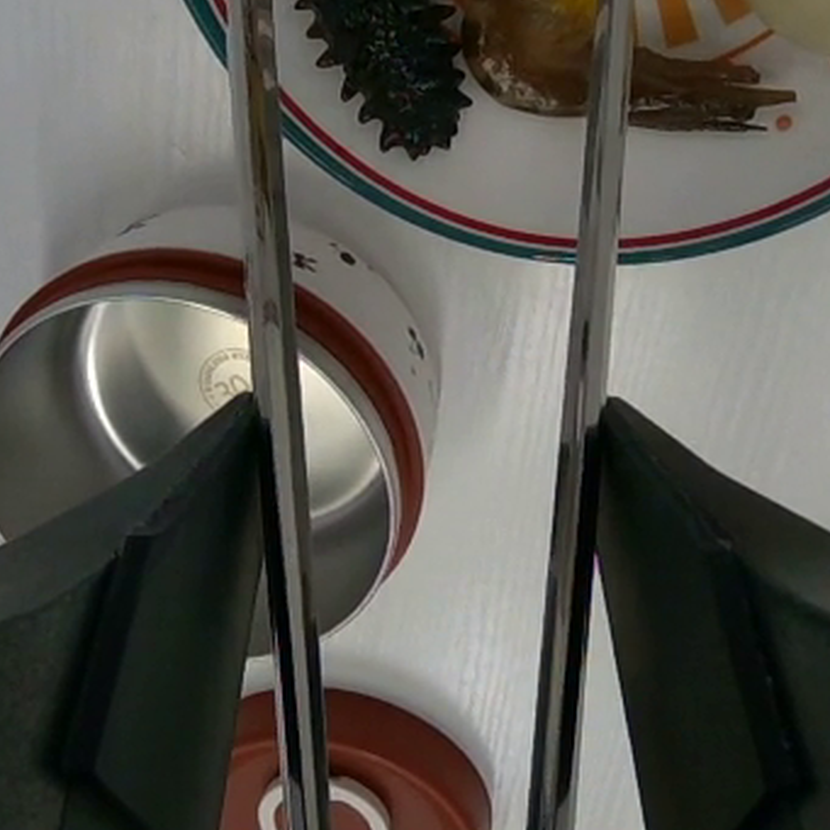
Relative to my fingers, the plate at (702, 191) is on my right.
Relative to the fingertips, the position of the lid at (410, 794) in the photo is lower.
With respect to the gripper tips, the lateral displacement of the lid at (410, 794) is 8 mm left.
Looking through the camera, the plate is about 223 mm away.
